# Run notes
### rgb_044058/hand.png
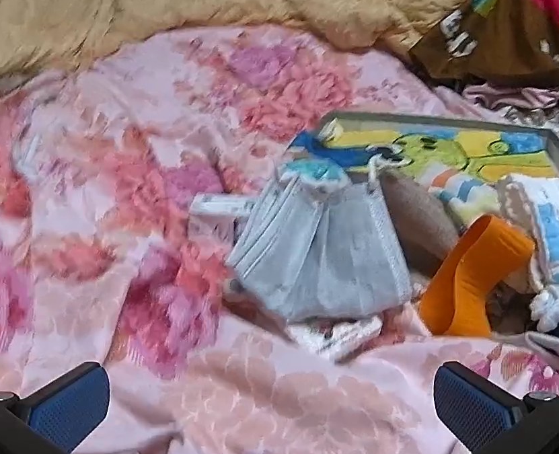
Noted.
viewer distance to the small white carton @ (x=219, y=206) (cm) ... 43.4
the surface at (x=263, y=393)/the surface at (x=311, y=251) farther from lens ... surface at (x=311, y=251)
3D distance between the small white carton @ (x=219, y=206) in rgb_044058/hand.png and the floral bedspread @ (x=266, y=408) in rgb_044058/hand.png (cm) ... 22.8
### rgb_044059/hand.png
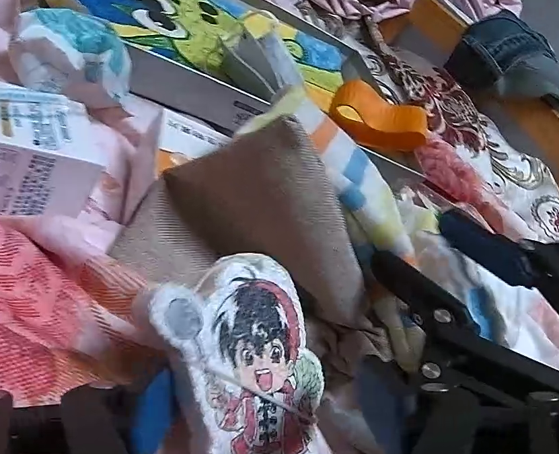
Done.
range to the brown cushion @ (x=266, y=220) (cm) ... 20.8
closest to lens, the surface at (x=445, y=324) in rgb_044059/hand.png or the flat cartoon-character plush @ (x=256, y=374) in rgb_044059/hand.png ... flat cartoon-character plush @ (x=256, y=374) in rgb_044059/hand.png
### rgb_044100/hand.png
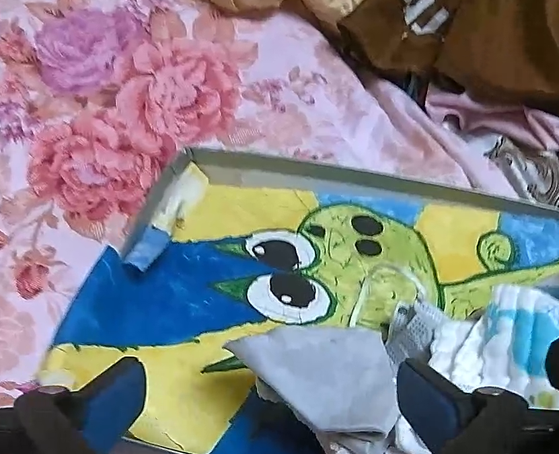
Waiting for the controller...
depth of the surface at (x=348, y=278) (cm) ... 35.9
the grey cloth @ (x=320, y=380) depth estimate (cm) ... 22.0
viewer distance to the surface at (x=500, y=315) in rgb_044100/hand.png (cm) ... 26.2
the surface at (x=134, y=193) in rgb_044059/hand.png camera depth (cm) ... 24.5
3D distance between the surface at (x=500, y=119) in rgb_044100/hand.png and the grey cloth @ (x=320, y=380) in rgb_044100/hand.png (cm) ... 41.2
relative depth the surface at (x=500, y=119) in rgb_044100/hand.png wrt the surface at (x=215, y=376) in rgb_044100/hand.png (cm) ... 22.6
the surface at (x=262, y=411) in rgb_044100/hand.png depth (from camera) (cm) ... 26.7
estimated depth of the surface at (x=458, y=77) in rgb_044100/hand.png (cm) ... 51.2
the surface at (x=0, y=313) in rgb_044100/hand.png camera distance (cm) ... 29.1
